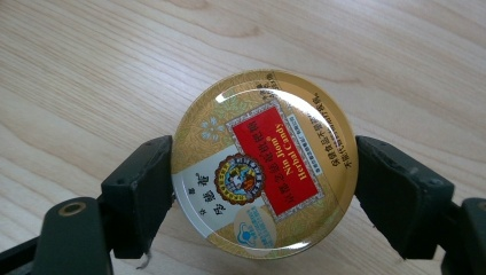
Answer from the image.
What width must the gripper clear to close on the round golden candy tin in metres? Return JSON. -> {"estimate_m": 0.06}
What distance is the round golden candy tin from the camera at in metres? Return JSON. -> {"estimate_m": 0.08}
